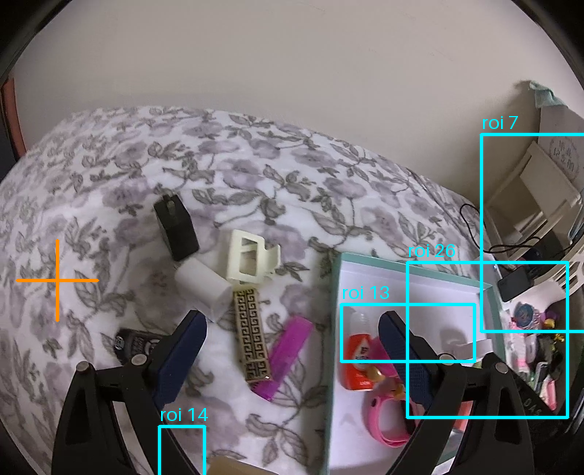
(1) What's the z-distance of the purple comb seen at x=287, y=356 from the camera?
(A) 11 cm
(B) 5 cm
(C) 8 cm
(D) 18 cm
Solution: (D)
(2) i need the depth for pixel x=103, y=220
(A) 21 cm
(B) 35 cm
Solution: (A)
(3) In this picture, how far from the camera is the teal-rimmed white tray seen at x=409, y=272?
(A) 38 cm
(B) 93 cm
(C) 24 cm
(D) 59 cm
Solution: (C)
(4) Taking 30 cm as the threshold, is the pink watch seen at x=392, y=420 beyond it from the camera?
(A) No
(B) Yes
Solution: (A)
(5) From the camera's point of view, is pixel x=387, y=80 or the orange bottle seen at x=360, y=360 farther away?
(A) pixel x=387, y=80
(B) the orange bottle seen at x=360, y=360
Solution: (A)
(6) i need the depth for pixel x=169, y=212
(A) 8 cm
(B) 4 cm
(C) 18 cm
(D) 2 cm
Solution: (C)
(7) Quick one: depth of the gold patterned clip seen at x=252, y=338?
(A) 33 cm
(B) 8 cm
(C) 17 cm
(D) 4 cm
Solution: (C)
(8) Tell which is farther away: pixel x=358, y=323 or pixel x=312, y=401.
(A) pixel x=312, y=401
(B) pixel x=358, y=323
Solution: (B)
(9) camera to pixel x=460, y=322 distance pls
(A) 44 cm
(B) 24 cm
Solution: (B)
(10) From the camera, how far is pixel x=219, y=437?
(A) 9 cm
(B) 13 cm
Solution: (B)
